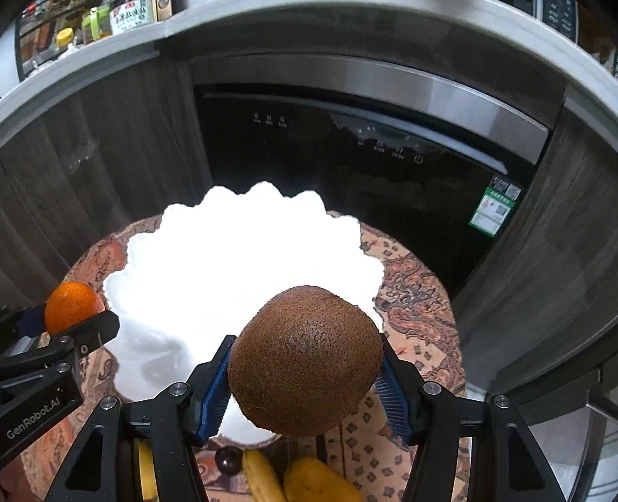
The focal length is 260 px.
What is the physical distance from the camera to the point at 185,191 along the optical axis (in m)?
0.59

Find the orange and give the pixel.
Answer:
[72, 307]

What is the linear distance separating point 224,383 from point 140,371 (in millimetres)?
173

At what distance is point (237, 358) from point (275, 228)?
0.24 meters

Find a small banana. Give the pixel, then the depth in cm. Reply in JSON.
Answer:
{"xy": [267, 487], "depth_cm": 13.6}

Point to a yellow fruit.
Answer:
[321, 491]

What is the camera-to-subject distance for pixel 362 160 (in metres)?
0.36

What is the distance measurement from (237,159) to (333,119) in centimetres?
25.0

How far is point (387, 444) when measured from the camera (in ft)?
0.58

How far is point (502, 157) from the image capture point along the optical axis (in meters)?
0.23

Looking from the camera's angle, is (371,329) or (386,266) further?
(386,266)

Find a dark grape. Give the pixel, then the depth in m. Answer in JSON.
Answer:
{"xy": [229, 460], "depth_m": 0.153}

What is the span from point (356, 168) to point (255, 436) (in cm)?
35.9

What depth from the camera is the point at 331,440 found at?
7.27 inches

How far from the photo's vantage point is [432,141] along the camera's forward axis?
275 millimetres

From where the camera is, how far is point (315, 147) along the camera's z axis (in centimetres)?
38.6

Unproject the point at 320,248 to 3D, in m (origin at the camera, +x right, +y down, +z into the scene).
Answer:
(0.013, -0.003, 0.292)

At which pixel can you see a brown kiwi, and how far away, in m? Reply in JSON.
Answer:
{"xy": [305, 361], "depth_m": 0.075}

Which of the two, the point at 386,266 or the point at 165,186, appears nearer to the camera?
the point at 386,266

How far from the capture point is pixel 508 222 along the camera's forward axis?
27.2cm

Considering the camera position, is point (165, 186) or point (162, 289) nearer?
point (162, 289)

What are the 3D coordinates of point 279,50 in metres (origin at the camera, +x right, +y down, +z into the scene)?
(-0.041, -0.297, 0.290)
